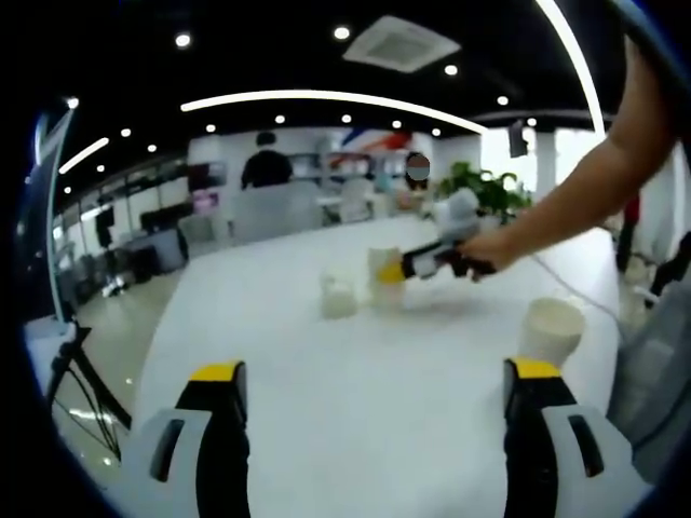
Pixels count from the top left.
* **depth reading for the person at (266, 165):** 7 feet
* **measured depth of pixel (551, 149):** 12 feet
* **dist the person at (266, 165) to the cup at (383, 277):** 7 feet
